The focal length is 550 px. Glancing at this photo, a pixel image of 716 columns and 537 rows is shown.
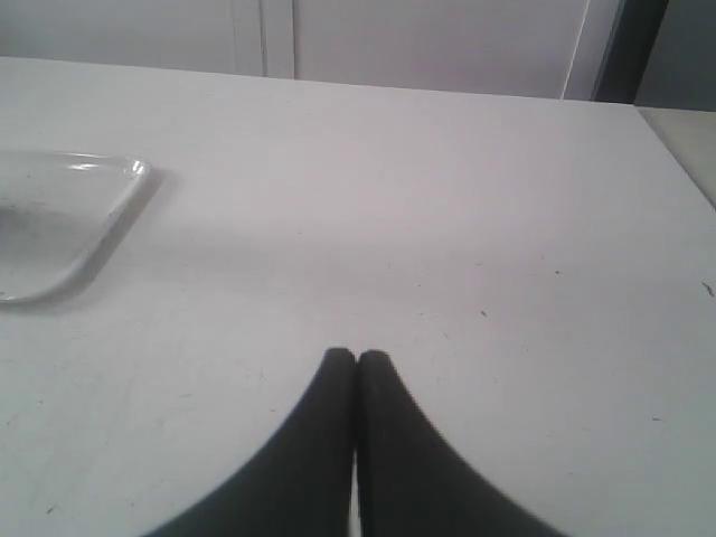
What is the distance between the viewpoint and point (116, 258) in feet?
1.308

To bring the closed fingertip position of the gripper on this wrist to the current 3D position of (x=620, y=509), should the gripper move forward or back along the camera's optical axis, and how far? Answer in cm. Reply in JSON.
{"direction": "forward", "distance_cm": 14.2}

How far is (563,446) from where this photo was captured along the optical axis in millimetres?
288

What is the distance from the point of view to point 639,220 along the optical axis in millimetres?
466

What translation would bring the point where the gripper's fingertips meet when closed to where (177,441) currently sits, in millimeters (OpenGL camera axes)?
(-91, -68, -162)

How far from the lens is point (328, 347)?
1.105 feet

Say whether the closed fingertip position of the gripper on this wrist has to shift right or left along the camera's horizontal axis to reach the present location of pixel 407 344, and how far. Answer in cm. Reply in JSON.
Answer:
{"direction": "right", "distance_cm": 3.2}

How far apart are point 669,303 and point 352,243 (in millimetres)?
226

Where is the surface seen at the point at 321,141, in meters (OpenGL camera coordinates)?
(-0.036, 0.106, -0.567)

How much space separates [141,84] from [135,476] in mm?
533

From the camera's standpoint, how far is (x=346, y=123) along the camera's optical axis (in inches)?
23.83

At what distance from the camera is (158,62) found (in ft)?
3.662

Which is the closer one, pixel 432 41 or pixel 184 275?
pixel 184 275

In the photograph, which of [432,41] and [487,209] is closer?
[487,209]

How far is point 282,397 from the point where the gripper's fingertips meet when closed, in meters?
0.198

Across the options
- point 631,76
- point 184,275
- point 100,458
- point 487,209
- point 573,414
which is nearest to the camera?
point 100,458

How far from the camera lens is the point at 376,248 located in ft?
1.379

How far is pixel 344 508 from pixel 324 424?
22mm

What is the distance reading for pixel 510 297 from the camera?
0.381m

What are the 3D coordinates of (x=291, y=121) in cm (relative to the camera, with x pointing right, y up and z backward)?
(-7.1, 13.4, -60.3)

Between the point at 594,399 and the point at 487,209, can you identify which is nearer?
the point at 594,399

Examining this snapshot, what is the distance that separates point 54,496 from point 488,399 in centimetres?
22.2

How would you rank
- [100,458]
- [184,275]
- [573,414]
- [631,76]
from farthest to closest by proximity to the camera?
[631,76] > [184,275] > [573,414] > [100,458]

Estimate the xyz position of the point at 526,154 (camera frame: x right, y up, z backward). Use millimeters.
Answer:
(171, 90, -558)

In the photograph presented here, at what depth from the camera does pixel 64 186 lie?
47.1 centimetres

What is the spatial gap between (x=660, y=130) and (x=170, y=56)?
0.895 meters

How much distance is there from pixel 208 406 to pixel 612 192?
395mm
